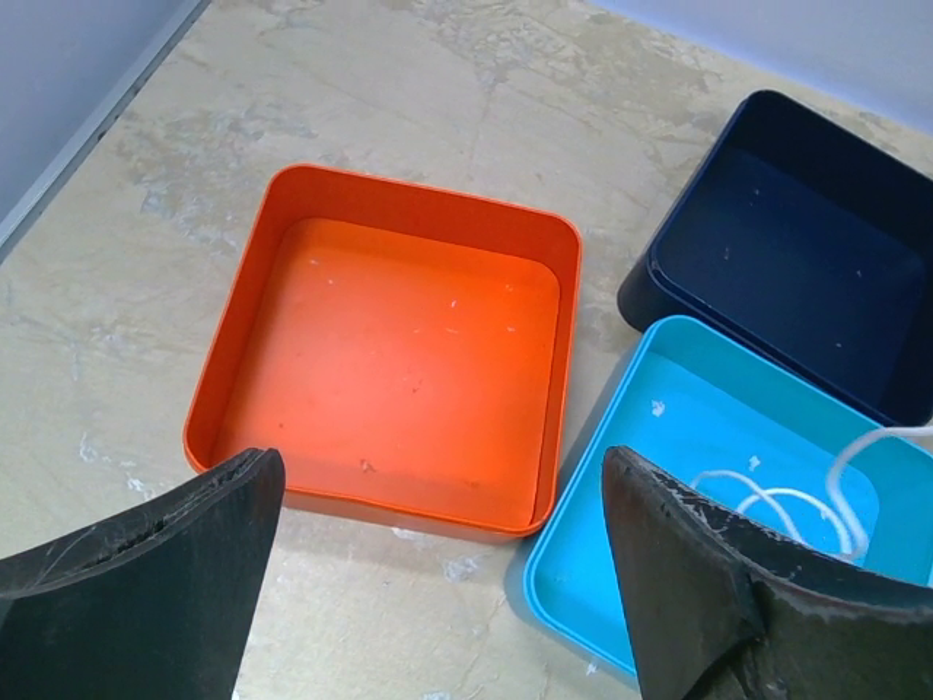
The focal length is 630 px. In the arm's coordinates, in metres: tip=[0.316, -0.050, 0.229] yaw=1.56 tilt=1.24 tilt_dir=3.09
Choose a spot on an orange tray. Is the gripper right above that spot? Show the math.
Orange tray: pixel (388, 360)
Where the gripper would land: (407, 557)
Offset right in the picture ≈ -0.017 m
Offset up in the picture ≈ 0.113 m
Picture right, in the arm's axes = (cos(yaw), sin(yaw)) = (cos(1.56), sin(1.56)) = (0.011, 1.000)
Picture up, in the arm's axes = (-sin(yaw), cos(yaw)) = (-1.000, 0.011)
Move = offset right * picture right + offset up * picture up = -0.017 * (0.011, 1.000) + 0.113 * (-1.000, 0.011) = (-0.113, -0.016) m
New position = tip + move = (0.316, -0.050) + (-0.113, -0.016) = (0.203, -0.066) m
Distance to move = sqrt((-0.113)^2 + (-0.016)^2) = 0.114 m
Lined up (within 0.02 m)? 0.114 >= 0.02, so no
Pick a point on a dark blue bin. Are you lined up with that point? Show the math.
Dark blue bin: pixel (817, 251)
Where the gripper would land: (407, 557)
Offset right in the picture ≈ 0.284 m
Offset up in the picture ≈ 0.213 m
Picture right, in the arm's axes = (cos(yaw), sin(yaw)) = (cos(1.56), sin(1.56)) = (0.011, 1.000)
Picture up, in the arm's axes = (-sin(yaw), cos(yaw)) = (-1.000, 0.011)
Move = offset right * picture right + offset up * picture up = 0.284 * (0.011, 1.000) + 0.213 * (-1.000, 0.011) = (-0.210, 0.286) m
New position = tip + move = (0.316, -0.050) + (-0.210, 0.286) = (0.106, 0.236) m
Distance to move = sqrt((-0.210)^2 + 0.286^2) = 0.355 m
Lined up (within 0.02 m)? 0.355 >= 0.02, so no
